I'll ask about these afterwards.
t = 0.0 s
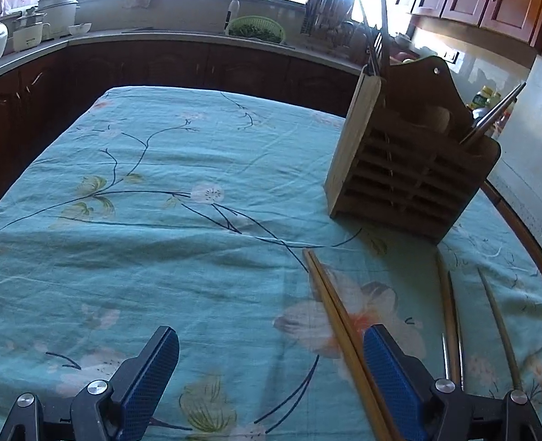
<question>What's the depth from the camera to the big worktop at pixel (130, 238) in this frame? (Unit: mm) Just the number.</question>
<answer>188</answer>
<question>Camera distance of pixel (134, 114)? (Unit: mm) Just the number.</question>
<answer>354</answer>
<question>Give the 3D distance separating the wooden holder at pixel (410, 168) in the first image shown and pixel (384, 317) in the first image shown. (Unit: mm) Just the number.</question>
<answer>133</answer>
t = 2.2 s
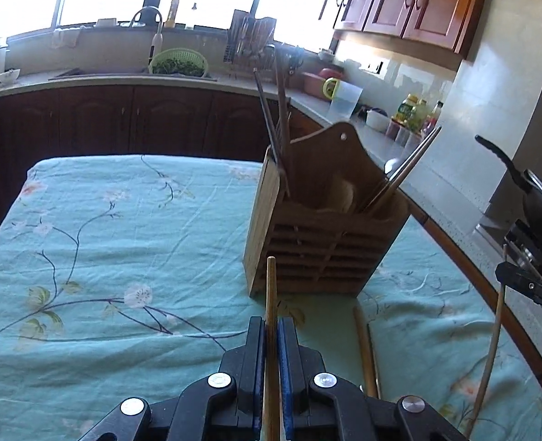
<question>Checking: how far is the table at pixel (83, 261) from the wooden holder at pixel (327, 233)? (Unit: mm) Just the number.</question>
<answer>262</answer>
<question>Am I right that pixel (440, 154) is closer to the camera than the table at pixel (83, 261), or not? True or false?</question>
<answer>false</answer>
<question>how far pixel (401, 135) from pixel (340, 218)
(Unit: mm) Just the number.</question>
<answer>1008</answer>
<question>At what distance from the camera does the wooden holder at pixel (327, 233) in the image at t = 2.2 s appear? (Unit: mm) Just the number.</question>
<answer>262</answer>
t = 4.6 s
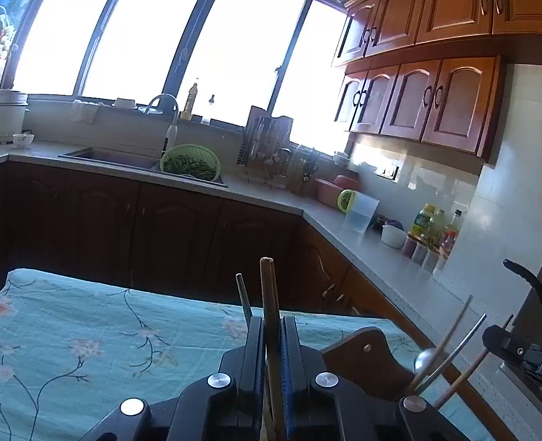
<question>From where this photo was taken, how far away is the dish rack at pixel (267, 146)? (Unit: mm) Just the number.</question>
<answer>1501</answer>
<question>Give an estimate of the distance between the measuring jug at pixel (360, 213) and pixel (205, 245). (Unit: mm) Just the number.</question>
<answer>683</answer>
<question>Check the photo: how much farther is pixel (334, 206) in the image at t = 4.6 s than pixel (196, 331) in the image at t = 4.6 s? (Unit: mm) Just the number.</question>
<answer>1153</answer>
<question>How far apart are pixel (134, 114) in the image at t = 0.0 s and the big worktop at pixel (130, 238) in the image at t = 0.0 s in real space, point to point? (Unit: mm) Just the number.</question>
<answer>252</answer>
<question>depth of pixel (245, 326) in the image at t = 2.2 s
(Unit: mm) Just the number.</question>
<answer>257</answer>
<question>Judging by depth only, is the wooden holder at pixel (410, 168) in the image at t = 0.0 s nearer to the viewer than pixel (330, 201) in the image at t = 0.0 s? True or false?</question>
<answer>true</answer>
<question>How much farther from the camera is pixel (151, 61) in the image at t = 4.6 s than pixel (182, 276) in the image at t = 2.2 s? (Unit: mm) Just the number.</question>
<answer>1218</answer>
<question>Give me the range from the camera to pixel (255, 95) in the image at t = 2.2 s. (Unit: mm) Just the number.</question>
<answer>1208</answer>
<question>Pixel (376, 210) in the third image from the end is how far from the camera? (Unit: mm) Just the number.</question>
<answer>262</answer>
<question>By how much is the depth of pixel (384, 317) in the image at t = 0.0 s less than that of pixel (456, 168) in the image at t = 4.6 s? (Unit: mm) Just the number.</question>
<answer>897</answer>
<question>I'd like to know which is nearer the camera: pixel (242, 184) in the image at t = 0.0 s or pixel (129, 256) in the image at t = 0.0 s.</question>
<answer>pixel (129, 256) in the image at t = 0.0 s</answer>
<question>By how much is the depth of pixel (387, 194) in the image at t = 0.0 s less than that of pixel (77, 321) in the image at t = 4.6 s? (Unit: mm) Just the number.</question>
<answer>54</answer>
